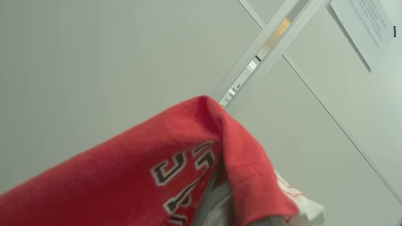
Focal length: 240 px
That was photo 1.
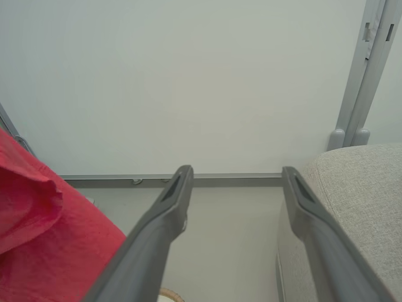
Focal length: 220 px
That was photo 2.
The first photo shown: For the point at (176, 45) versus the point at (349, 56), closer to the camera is the point at (176, 45).
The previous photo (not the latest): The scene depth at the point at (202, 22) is 631 millimetres.
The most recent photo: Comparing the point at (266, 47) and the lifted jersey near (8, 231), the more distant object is the point at (266, 47).
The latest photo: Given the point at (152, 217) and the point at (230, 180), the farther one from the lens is the point at (230, 180).
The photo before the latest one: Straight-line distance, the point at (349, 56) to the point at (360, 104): 174 millimetres.
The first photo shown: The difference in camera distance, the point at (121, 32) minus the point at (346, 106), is -197 millimetres.
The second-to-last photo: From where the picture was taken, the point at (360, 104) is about 791 millimetres away.
